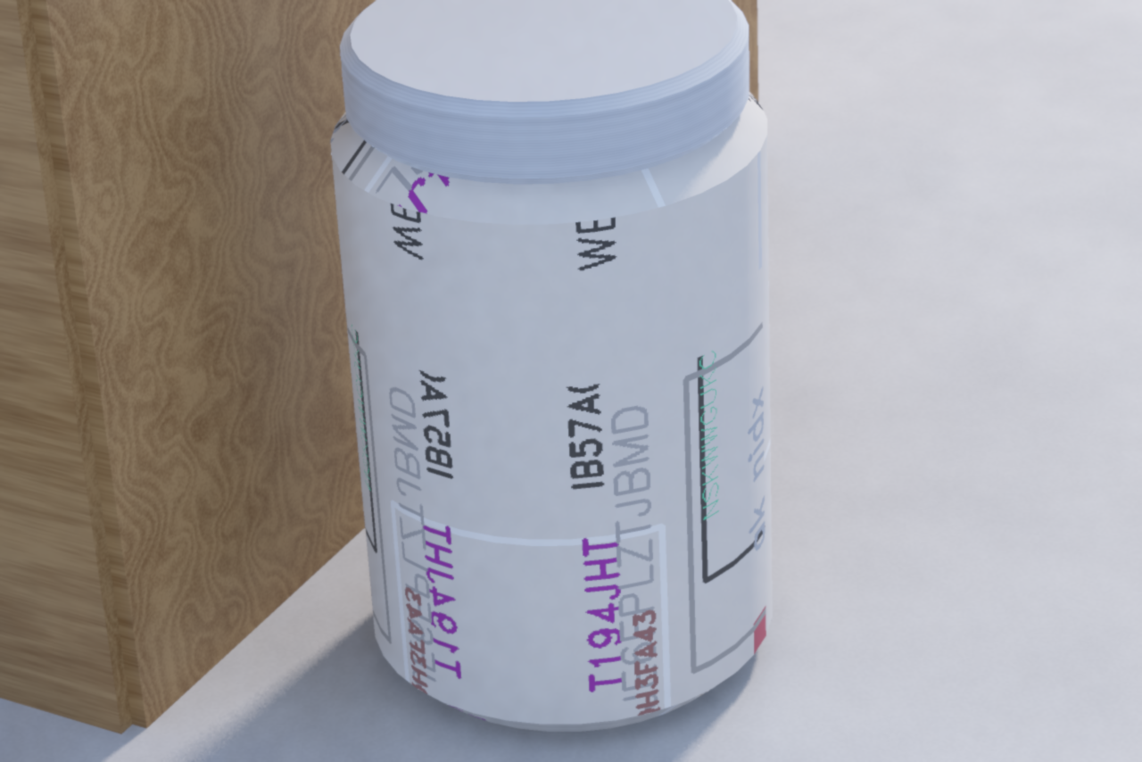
How far away does the jar at x=558, y=350 sit from the point where this was shot? Measure in metres.
0.490 m.
How far from the camera would you say pixel x=395, y=517 is? Measure in metres.
0.524 m.
Which is closest to the camera between pixel x=889, y=153 and pixel x=235, y=142?
Pixel x=235, y=142.
Measure pixel x=250, y=441 to pixel x=1030, y=481, straight line. Measure in metres.
0.168 m.
Work out how far pixel x=404, y=243 is from the camera's viewpoint. Measure in metres.
0.490 m.
What's the depth to pixel x=1030, y=481? Measure in metres.
0.608 m.
Can you tell if pixel x=775, y=427 is more than 0.8 m away from the camera? Write 1 for yes and 0 for no.
0
